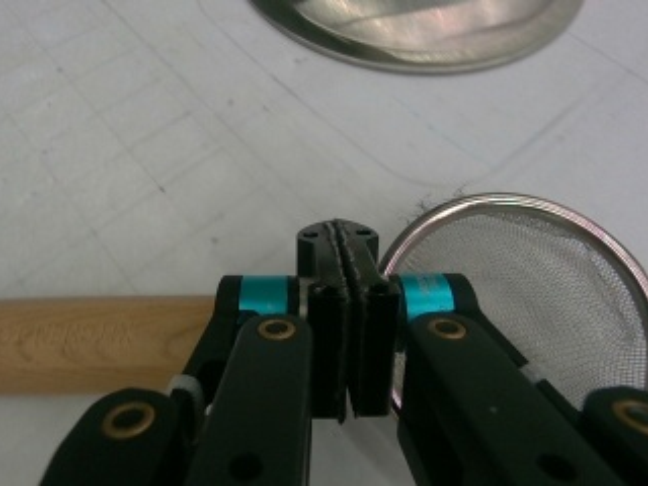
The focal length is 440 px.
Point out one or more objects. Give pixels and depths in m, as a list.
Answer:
- strainer [557, 294]: 0.104 m

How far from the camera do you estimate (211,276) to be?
122 mm

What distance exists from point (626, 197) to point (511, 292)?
6.8cm

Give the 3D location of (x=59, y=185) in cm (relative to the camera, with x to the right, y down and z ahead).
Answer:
(-8.3, -1.8, 13.1)

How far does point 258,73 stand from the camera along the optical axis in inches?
6.14

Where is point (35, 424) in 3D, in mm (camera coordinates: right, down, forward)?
(-71, 45, 102)

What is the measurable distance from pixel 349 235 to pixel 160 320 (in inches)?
1.77

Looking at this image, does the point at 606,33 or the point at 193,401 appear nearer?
the point at 193,401

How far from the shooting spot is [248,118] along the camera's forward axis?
5.79 inches

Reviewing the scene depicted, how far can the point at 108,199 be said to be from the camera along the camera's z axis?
0.130 m

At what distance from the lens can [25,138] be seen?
0.137m

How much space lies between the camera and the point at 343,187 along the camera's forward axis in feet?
0.452

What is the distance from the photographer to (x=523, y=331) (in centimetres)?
10.3

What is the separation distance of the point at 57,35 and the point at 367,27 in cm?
11.7

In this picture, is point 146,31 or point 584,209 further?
point 146,31

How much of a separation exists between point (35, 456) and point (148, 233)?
0.063 metres

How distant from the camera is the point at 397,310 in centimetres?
7.6
